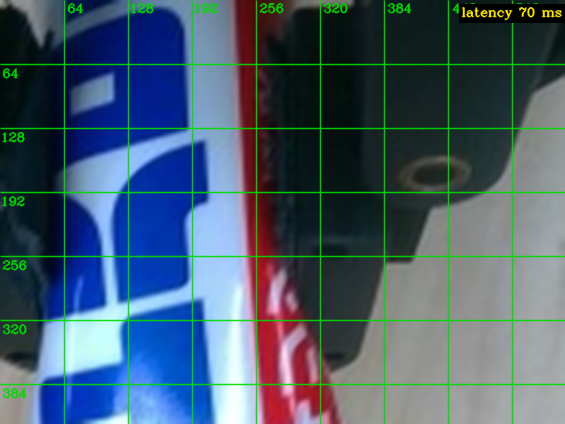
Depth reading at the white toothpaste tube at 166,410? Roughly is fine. 8cm
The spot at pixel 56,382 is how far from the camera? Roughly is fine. 8cm
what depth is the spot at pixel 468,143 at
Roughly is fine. 7cm
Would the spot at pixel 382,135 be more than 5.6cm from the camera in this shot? yes
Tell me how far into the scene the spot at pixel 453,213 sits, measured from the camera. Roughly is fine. 18cm
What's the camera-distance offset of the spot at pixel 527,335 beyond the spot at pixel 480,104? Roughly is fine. 12cm
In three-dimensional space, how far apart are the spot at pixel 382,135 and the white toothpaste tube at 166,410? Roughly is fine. 3cm
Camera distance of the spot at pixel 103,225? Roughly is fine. 9cm
